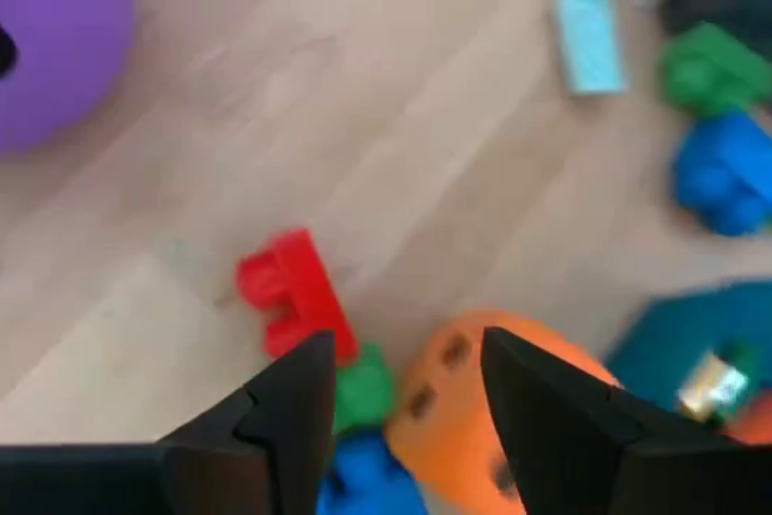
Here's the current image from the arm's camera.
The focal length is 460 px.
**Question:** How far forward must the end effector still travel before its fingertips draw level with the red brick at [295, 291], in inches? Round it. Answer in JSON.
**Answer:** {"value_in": 3}

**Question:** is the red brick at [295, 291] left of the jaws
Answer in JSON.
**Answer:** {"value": true}

